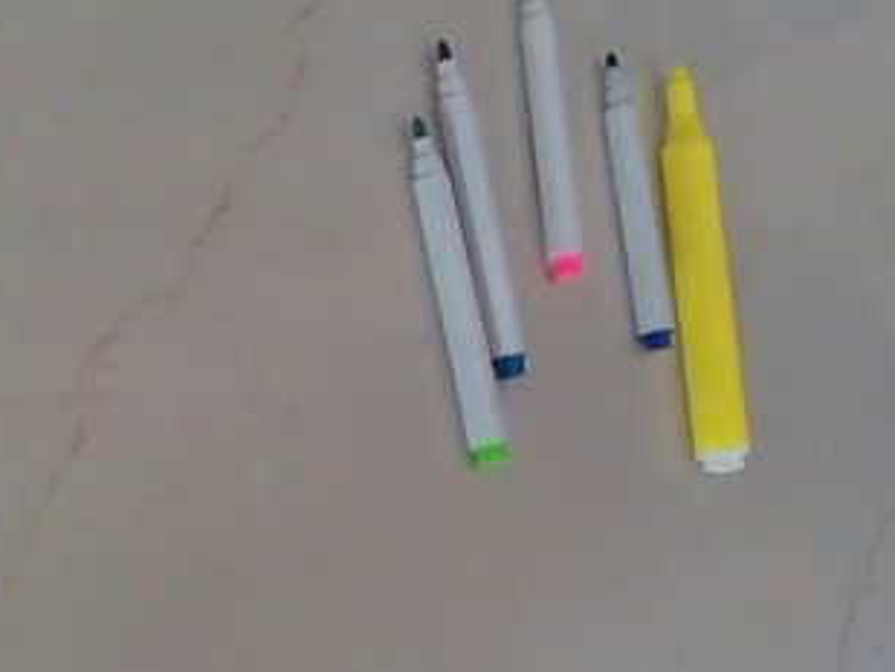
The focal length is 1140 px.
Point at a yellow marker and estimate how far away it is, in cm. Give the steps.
Location: (687, 163)
Endpoints: (676, 71), (724, 471)
Size in pixels = sqrt((724 - 676)^2 + (471 - 71)^2) = 403 px
Real size: about 12.1 cm
Depth = focal length * real size / size in pixels = 1140 * 12.1 / 403 = 34.2 cm
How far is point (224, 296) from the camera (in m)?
0.247
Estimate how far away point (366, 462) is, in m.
0.265
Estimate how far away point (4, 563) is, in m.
0.212
